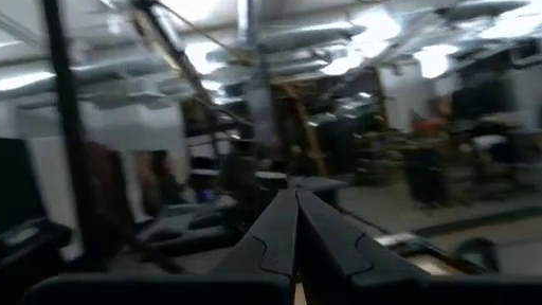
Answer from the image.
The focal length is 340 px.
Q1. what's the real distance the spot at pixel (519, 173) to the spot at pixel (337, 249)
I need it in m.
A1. 5.35

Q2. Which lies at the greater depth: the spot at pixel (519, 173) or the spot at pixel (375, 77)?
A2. spot at pixel (375, 77)

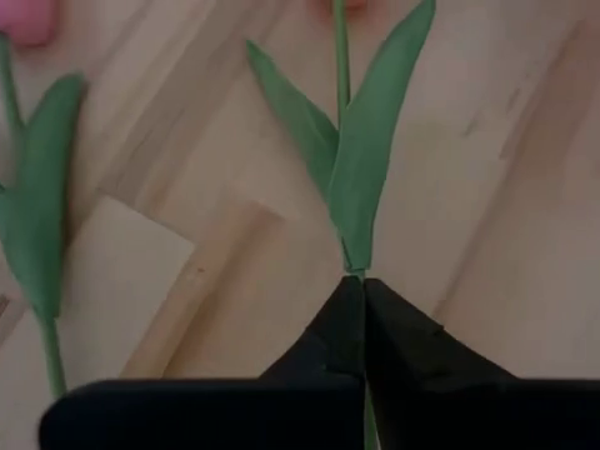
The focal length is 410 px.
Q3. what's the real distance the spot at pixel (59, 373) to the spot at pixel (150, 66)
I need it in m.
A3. 0.12

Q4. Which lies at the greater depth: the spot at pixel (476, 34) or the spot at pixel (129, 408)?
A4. spot at pixel (476, 34)

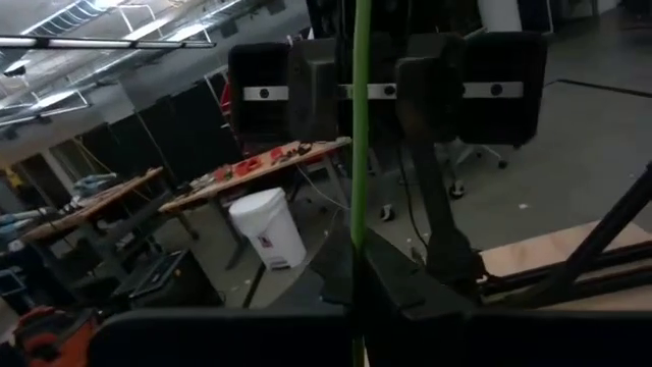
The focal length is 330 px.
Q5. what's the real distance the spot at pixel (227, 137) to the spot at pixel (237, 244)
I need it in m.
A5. 1.55

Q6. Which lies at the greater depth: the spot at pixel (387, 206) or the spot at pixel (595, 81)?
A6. spot at pixel (595, 81)

